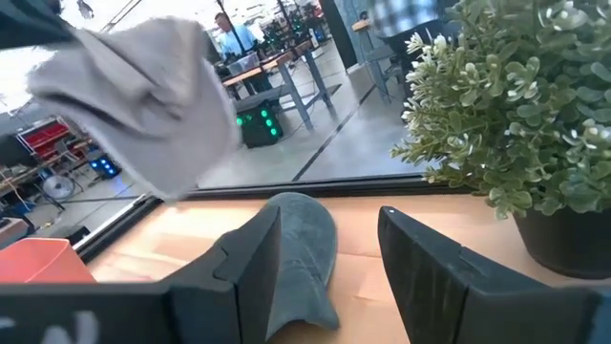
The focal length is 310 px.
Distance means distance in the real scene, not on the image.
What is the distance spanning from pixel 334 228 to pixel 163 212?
0.485 m

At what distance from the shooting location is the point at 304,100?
3740mm

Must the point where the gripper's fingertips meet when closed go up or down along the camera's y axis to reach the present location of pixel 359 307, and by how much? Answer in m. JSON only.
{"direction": "down", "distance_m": 0.102}

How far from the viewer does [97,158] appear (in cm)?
443.1

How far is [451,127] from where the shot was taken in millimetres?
158

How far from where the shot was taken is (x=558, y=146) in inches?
5.29

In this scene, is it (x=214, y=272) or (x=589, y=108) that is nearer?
(x=214, y=272)

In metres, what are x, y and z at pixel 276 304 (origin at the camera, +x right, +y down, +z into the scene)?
(-0.023, 0.108, 0.251)

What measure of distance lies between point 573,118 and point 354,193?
0.304 metres

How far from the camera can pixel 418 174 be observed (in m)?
0.385

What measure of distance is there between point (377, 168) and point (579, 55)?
2110mm

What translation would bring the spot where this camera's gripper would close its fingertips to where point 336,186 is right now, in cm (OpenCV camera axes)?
(3.5, 0.4, 33.5)

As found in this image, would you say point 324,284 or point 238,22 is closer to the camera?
point 324,284

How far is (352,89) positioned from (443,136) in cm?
418.2

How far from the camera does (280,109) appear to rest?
3756 mm

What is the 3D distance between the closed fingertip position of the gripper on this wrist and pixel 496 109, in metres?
0.100

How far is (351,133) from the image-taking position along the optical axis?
2.953 m

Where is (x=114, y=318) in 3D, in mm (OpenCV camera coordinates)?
(-22, 17, 35)

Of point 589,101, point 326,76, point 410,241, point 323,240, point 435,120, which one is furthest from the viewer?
point 326,76

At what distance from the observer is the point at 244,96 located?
3.646 meters

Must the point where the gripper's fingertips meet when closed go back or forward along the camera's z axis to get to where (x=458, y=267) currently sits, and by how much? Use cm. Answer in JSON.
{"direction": "back", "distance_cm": 4.3}

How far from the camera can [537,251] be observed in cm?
23.8

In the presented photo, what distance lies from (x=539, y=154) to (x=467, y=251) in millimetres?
97

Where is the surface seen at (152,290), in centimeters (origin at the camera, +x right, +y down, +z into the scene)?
(-1.7, 1.4, 3.5)

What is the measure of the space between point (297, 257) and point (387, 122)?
2.693 meters

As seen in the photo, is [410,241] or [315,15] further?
[315,15]

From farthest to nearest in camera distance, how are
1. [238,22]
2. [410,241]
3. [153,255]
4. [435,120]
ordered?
[238,22] → [153,255] → [435,120] → [410,241]
